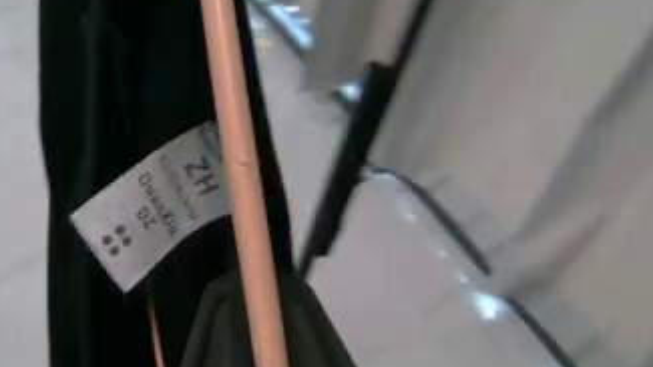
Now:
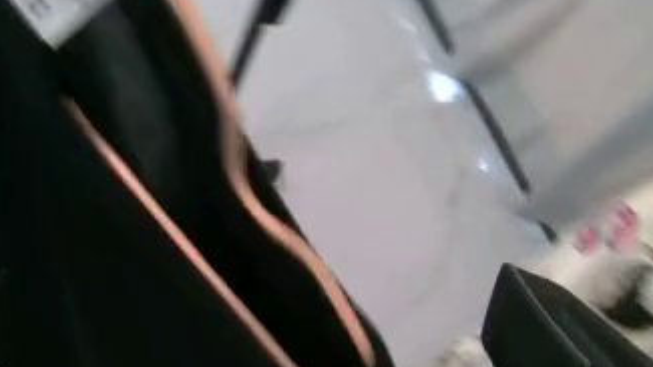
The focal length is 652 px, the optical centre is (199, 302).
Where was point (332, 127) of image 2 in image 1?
[384, 350]
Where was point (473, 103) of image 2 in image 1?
[520, 318]
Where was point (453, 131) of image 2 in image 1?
[506, 346]
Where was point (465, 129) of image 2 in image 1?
[518, 343]
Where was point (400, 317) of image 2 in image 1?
out of view
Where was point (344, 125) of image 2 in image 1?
[396, 348]
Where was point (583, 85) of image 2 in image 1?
[630, 293]
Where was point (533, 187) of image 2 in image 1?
out of view
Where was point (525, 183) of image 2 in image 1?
out of view
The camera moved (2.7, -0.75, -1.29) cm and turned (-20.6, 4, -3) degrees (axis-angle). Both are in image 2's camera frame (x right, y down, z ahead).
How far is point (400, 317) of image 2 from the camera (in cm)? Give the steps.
Same point in image 1: out of view, so can't triangulate
Depth by eye ≈ 131.0 cm
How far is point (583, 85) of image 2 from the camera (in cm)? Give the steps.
Same point in image 1: (630, 293)
Lens distortion: too large to triangulate
Depth by eye ≈ 135.9 cm
